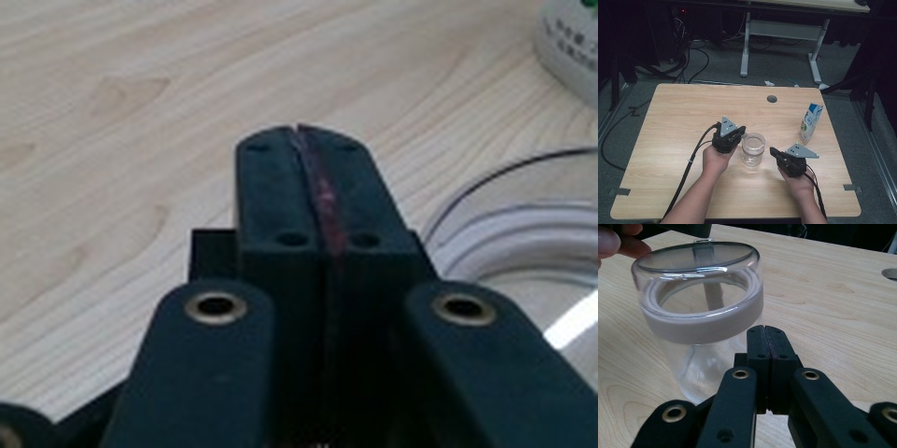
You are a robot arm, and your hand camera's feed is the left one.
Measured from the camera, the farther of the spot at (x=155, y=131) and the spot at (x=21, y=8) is the spot at (x=21, y=8).
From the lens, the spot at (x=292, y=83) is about 321 mm away.
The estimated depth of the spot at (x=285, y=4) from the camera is 368 mm.
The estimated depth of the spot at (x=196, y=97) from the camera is 308 mm.
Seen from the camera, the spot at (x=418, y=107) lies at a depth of 319 mm.
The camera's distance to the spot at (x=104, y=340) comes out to 222 mm.
